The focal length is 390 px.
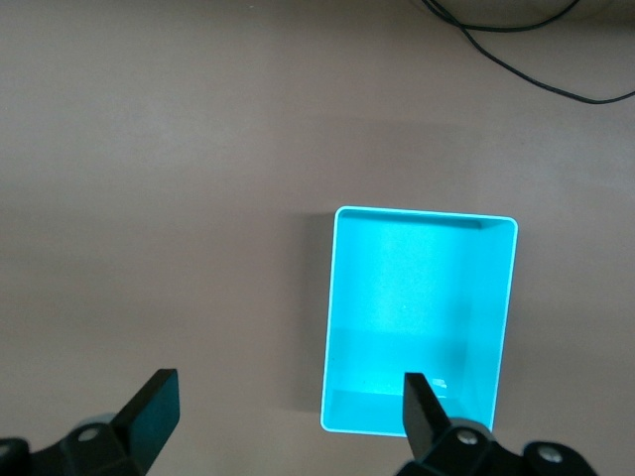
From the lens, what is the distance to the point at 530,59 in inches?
22.29

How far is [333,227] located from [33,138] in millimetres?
503

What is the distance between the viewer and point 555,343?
2.019ft

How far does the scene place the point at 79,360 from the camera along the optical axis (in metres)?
0.65

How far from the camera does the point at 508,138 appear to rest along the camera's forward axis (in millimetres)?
581

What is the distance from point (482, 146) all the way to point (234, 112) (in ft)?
1.26

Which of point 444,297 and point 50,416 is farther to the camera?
point 50,416

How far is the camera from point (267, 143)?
595 millimetres

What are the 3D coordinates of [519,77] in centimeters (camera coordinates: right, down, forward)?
(29.9, -24.2, 57.0)

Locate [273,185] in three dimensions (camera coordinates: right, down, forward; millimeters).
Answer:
(-73, -84, 603)

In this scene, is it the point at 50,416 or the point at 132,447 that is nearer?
the point at 132,447

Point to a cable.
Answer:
[503,64]

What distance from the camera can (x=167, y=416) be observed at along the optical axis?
13.9 cm

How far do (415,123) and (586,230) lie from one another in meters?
0.32

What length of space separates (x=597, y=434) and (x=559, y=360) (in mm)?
146

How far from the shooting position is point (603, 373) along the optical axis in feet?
2.03

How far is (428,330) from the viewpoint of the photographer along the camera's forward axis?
0.62 metres

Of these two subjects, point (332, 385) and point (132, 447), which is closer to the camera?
point (132, 447)
